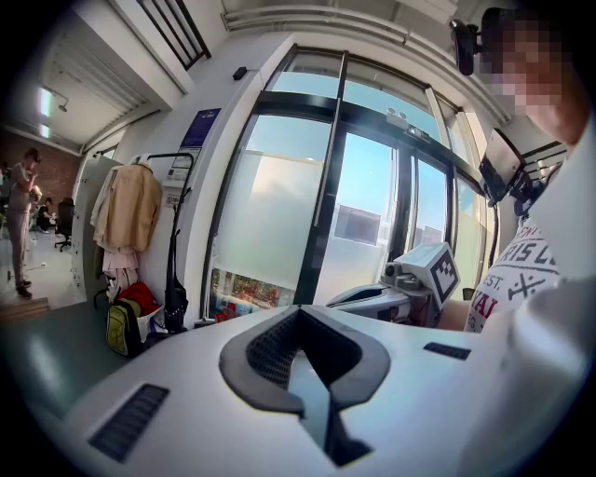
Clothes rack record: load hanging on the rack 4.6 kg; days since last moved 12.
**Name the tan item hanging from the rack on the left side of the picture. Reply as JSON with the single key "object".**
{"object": "jacket"}

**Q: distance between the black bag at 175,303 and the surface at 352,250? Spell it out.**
Five feet.

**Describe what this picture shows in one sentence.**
A fisheye view over a pale gripper with dark jaws shows a bright room with tall dark-framed windows, a rack of hanging clothes with bags below it, a person standing at the far left and another person close by on the right.

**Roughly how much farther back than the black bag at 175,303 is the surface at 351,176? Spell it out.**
Two feet.

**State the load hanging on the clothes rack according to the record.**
4.6 kg

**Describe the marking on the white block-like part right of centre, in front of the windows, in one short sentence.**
It has a black and white square marker pattern, like a fiducial tag.

